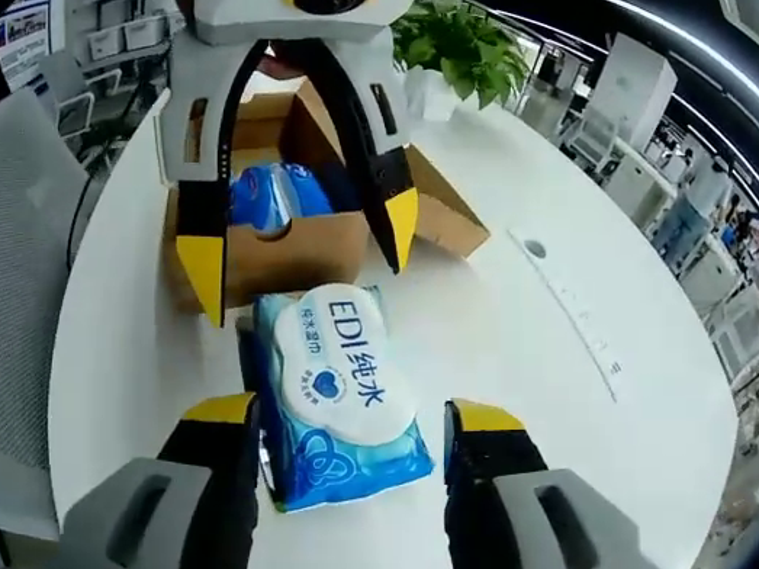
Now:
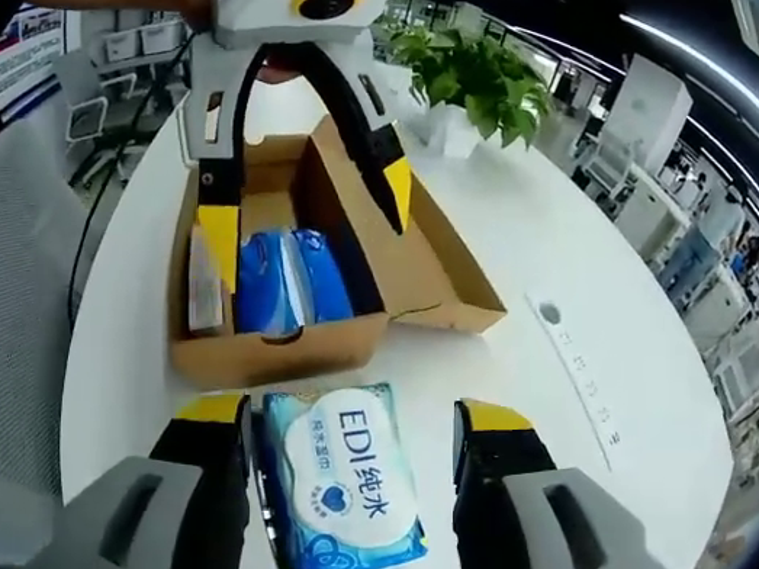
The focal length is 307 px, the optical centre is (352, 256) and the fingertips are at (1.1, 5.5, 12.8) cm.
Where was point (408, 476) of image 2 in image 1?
[403, 368]
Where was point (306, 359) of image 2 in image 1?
[296, 260]
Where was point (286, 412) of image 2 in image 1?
[275, 305]
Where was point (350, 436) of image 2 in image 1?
[341, 323]
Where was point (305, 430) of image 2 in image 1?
[294, 317]
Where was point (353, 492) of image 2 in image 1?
[346, 378]
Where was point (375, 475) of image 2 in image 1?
[368, 361]
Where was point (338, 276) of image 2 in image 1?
[324, 197]
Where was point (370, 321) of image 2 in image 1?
[354, 217]
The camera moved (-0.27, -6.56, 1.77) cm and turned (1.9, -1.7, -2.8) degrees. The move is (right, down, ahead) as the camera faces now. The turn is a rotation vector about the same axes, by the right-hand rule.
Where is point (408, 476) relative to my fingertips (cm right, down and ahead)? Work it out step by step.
Same point in image 1: (403, 368)
Lens distortion: too large to triangulate
Depth by eye ≈ 15.7 cm
Right of the camera ≈ 3.6 cm
Down from the camera ≈ 14.0 cm
From the fingertips = (right, down, depth) - fingertips = (3.6, 14.0, 15.7) - (1.1, 5.5, 12.8) = (2.5, 8.5, 2.9) cm
Between the fingers? no
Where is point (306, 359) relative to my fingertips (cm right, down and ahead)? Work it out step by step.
Same point in image 1: (296, 260)
Lens distortion: small
Corrected for the turn = (296, 260) rotated by (-1.9, 1.7, 2.8) degrees = (305, 268)
Parallax in y = 268 - 359 = -91 px
Pixels from centre = 268 - 256 = 12 px
Depth = (focal length · move down - pixels from centre · move ahead) / parallax = (307 · (-6.56) - 12 · 1.77) / (-91) = (-2013.92 - 21.24) / (-91) = -2035.16 / (-91) = 22.4 cm
Right of the camera ≈ -3.5 cm
Down from the camera ≈ 7.8 cm
From the fingertips = (right, down, depth) - fingertips = (-3.5, 7.8, 22.4) - (1.1, 5.5, 12.8) = (-4.6, 2.3, 9.6) cm
Between the fingers? no
